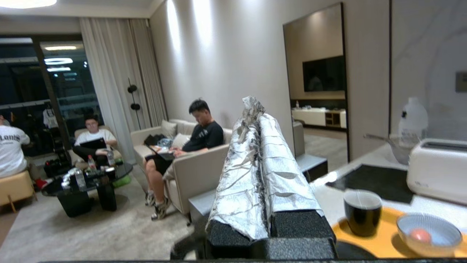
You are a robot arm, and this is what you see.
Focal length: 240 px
[request] What distance is the mug located at <362, 212> from the camera at?
Options: 60 cm | 105 cm
[reply] 60 cm
[request] Compute the real length of the mug located at <362, 212>.
Options: 9 cm | 12 cm | 4 cm | 6 cm
[reply] 12 cm
